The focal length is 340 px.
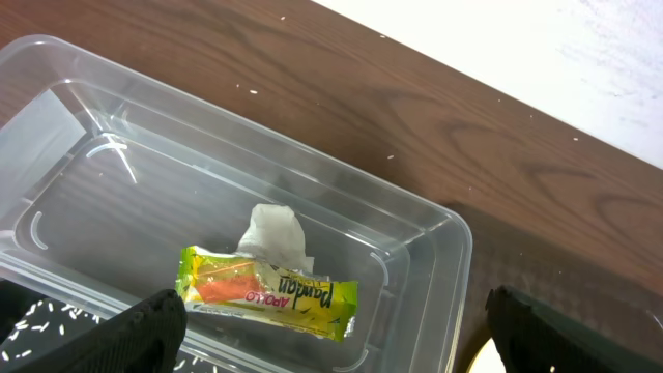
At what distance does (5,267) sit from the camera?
242 mm

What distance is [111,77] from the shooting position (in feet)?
0.771

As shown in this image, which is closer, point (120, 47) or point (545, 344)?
point (545, 344)

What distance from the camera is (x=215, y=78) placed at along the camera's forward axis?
0.362 metres

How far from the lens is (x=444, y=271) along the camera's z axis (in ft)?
0.757

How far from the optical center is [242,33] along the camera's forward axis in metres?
0.396

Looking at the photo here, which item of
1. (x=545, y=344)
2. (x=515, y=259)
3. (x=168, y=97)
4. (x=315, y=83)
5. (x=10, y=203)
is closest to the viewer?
(x=545, y=344)

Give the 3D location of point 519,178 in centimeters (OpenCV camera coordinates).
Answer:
(21.6, -1.0, 39.2)

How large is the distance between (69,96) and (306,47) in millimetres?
249

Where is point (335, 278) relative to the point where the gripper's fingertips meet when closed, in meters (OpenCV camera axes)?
(0.001, 0.046, 0.202)

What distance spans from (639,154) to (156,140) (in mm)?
596

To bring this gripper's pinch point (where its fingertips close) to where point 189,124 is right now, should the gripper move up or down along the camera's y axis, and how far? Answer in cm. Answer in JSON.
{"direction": "up", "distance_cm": 8.0}

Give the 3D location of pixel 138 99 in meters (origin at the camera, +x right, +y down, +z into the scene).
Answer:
(-0.144, -0.064, 0.244)

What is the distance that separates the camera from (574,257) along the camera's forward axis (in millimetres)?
362

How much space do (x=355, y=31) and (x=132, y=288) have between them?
0.382 m

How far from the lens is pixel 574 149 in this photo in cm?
43.3

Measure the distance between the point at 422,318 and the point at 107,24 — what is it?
42.9 centimetres

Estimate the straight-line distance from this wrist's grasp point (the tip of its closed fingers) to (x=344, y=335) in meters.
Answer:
0.170

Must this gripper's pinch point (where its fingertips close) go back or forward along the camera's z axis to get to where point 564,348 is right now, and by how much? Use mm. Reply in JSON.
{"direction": "back", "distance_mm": 30}

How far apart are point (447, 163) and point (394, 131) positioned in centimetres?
7.0

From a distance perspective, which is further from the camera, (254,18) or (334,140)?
(254,18)

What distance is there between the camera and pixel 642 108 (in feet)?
1.311

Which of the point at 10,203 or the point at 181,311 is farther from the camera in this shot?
the point at 10,203

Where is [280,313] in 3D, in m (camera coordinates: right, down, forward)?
(-0.040, 0.092, 0.245)

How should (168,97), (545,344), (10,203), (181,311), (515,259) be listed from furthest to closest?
(515,259) > (10,203) > (168,97) > (181,311) > (545,344)

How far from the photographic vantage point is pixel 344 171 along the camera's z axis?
235mm

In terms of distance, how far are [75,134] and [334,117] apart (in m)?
0.240
